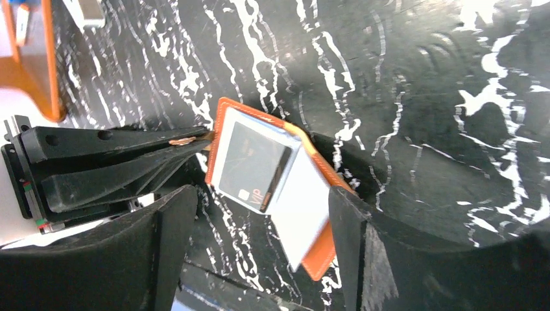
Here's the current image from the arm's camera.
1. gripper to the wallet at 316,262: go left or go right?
right
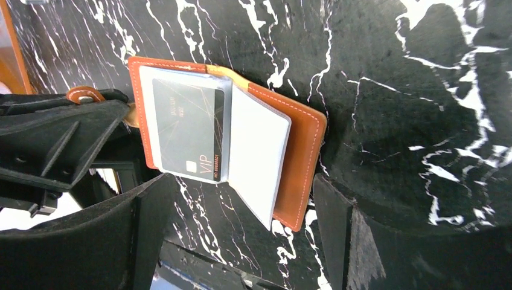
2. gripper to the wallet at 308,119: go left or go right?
right
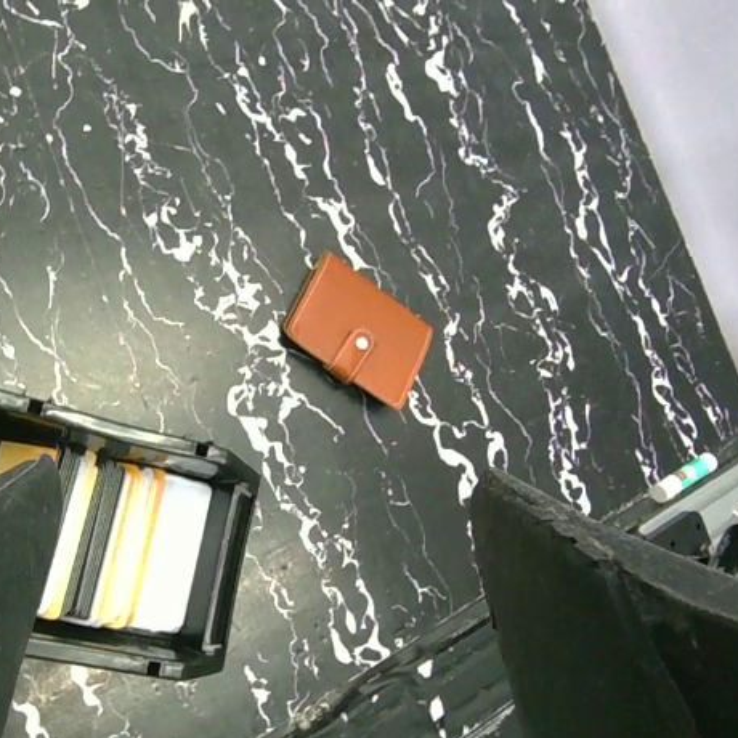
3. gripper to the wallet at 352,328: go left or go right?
right
